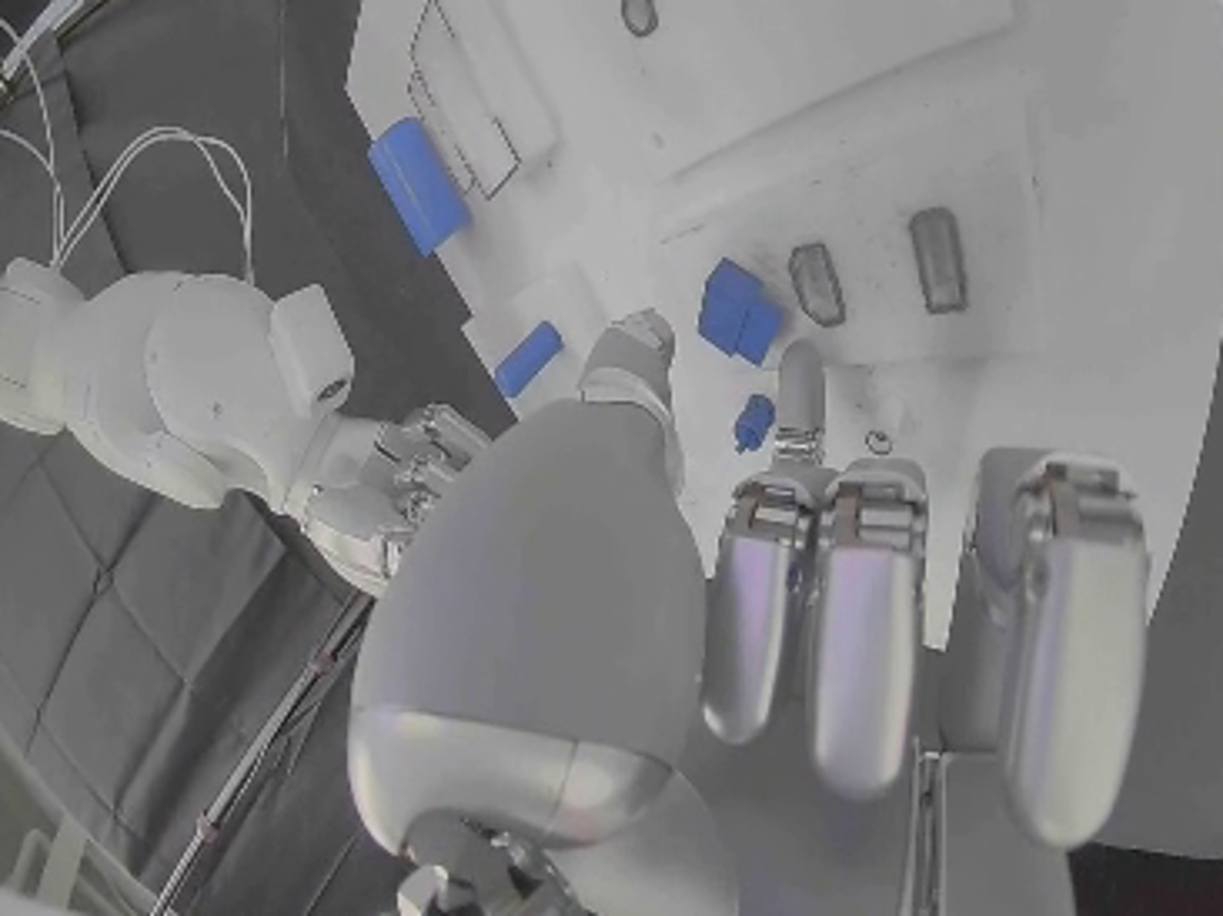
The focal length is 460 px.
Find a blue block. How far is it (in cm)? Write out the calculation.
Position in the image: (402, 158)
Edge pixels: (389, 130), (446, 236)
Apparent size = √((446 − 389)² + (236 − 130)²) = 120 px
Actual size ≈ 5.9 cm
Depth = focal length × actual size ÷ apparent size = 460 × 5.9 ÷ 120 = 22.6 cm
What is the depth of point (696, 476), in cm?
25.1
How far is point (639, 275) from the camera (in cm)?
18.9
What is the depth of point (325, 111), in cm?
31.7
